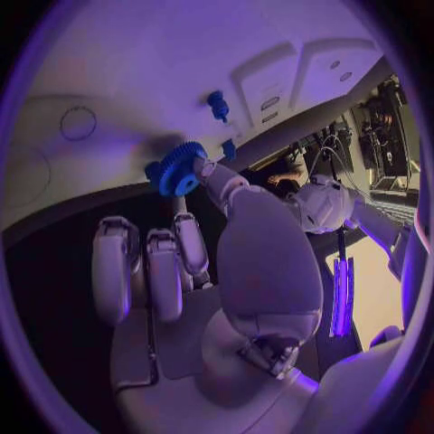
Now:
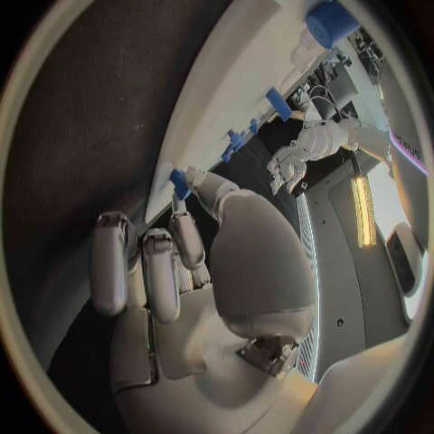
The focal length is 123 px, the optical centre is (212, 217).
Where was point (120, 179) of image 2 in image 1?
moved
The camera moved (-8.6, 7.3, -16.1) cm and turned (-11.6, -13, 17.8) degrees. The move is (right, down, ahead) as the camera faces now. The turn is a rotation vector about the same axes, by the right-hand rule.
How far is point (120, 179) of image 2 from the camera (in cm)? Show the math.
Match in image 1: it moved, so can't triangulate
Depth by eye ≈ 7.3 cm
